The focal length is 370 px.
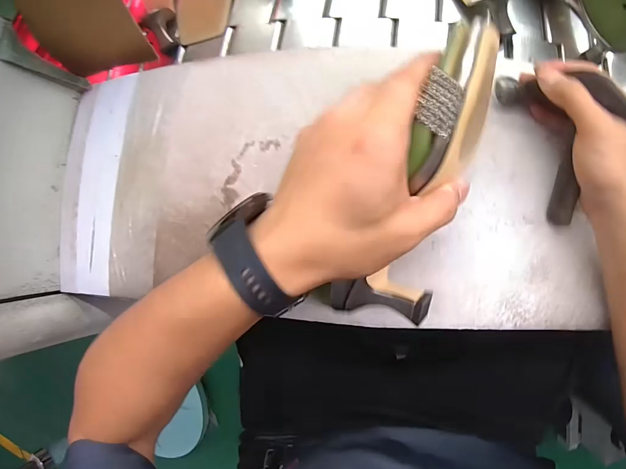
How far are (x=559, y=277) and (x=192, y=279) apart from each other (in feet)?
0.96

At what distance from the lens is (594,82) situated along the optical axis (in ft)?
0.64

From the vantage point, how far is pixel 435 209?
0.663 feet

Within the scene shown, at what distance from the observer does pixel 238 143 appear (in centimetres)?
33.1

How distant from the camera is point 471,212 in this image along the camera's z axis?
291 mm

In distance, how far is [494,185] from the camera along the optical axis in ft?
0.94

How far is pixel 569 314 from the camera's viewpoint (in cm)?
26.8

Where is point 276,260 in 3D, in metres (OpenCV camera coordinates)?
(-0.019, 0.014, 0.197)

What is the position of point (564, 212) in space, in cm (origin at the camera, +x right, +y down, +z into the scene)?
(20.1, -2.4, 25.4)

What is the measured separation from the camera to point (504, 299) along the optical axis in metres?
0.28

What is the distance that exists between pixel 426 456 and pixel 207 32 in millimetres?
531

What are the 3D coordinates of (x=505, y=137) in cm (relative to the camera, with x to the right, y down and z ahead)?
(16.0, -8.9, 28.4)

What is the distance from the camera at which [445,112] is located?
18.7 centimetres

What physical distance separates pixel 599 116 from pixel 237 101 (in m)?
0.30

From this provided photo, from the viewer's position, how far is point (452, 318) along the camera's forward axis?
293mm
